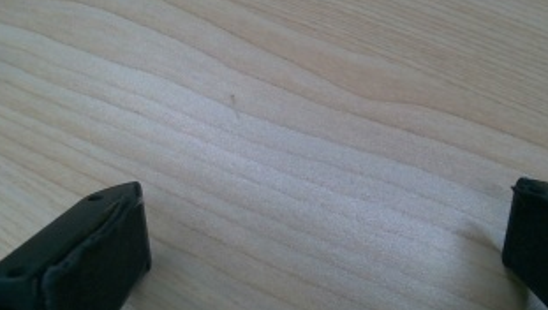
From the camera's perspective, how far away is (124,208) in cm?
7.5

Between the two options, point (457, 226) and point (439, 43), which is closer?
point (457, 226)

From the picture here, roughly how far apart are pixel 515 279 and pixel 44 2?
0.180 meters

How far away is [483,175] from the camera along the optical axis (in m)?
0.107

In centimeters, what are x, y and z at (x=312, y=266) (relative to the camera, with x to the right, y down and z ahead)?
(1.0, 2.9, 9.7)

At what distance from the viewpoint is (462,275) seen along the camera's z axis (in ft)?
0.309

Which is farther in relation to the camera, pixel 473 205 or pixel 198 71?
pixel 198 71

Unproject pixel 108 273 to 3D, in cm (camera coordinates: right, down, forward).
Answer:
(-2.9, 2.1, 6.9)

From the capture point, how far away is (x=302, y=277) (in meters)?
0.096

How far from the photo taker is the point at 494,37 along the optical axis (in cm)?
13.2

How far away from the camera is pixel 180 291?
0.314ft

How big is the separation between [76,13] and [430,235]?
0.142 meters

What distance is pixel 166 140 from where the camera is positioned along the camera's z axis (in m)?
0.117

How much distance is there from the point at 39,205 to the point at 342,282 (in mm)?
85

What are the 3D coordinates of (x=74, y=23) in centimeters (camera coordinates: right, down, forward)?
(-7.1, -4.7, 14.2)

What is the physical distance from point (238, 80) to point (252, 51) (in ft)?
0.042

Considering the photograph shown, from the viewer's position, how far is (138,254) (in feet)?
0.263

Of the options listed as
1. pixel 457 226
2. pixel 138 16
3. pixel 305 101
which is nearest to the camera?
pixel 457 226

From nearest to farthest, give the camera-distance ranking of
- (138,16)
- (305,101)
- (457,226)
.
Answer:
(457,226)
(305,101)
(138,16)

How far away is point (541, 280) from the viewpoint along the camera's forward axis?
0.239 feet

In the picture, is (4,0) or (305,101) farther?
(4,0)

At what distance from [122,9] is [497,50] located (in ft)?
0.442
